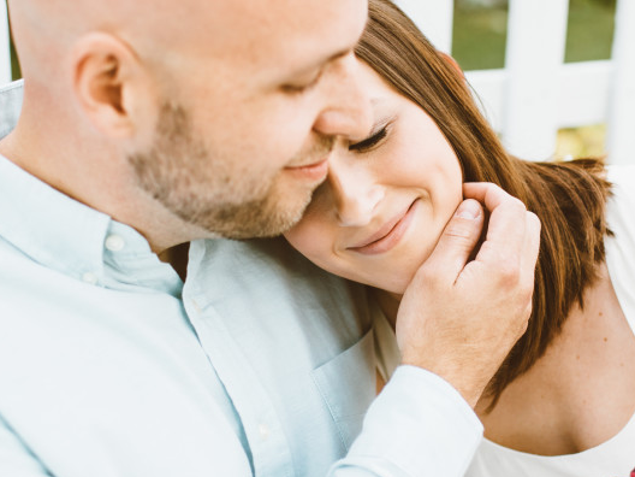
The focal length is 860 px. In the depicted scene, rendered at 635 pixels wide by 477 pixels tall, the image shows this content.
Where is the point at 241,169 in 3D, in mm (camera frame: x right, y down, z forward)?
(-101, -93, 1157)

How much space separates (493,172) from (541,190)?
15 cm

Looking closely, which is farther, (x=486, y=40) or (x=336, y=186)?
(x=486, y=40)

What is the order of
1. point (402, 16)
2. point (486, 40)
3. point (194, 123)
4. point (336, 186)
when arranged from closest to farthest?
point (194, 123) → point (336, 186) → point (402, 16) → point (486, 40)

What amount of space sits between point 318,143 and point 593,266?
2.26ft

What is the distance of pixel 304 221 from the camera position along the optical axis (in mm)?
1392

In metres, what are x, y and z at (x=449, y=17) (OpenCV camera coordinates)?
(0.36, -0.60, 2.27)

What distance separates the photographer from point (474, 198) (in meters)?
1.53

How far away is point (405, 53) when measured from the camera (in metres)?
1.50

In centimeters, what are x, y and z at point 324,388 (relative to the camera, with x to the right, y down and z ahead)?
(1, 26, 153)

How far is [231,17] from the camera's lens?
41.5 inches

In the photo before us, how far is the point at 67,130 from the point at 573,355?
3.31ft

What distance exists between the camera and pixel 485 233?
4.95ft

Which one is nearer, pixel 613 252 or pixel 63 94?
pixel 63 94

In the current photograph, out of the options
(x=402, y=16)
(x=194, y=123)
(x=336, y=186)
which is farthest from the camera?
(x=402, y=16)

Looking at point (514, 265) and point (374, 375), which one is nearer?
point (514, 265)

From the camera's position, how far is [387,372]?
180 centimetres

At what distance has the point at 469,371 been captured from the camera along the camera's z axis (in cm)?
133

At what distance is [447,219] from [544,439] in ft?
1.69

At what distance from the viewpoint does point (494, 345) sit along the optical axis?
1.35m

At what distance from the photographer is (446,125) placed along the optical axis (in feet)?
4.97

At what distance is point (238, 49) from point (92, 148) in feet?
0.94

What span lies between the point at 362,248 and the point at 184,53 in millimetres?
479
